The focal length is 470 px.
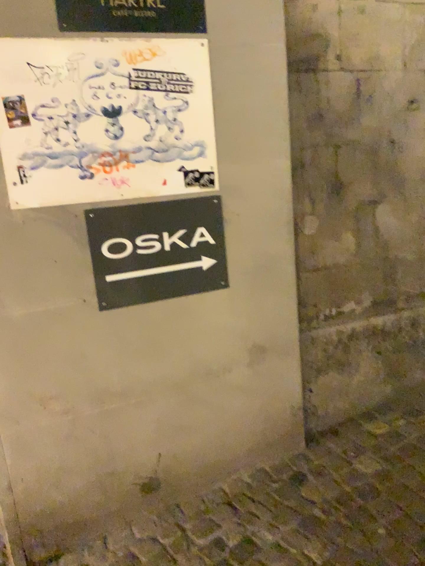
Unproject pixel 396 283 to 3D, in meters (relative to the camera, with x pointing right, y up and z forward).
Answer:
(0.96, -0.03, 2.44)

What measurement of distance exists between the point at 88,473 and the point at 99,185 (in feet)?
3.84

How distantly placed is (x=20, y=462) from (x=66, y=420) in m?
0.23

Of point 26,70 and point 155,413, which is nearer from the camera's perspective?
point 26,70

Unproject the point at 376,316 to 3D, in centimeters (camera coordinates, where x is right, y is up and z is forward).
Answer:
(85, -20, 243)

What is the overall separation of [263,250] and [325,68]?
33.9 inches

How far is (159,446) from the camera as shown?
2.03 m

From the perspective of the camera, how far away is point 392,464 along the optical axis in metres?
2.11

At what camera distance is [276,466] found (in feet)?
7.28

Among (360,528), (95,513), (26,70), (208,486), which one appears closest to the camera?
(26,70)

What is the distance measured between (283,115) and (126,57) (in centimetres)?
67

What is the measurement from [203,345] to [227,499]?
2.28 ft

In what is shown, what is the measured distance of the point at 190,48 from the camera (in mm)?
1774

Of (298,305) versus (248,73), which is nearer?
(248,73)

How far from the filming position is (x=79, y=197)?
5.71 ft

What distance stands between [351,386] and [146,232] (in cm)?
137

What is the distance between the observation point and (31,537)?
1.92m

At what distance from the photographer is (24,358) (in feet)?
5.81

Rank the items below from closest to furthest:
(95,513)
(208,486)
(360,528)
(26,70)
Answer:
(26,70) → (360,528) → (95,513) → (208,486)

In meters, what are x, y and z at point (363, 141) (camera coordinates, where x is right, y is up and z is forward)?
(0.72, 0.64, 2.24)

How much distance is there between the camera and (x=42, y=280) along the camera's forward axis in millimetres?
1745

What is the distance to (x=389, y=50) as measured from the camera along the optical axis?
7.19 feet

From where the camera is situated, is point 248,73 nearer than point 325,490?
Yes
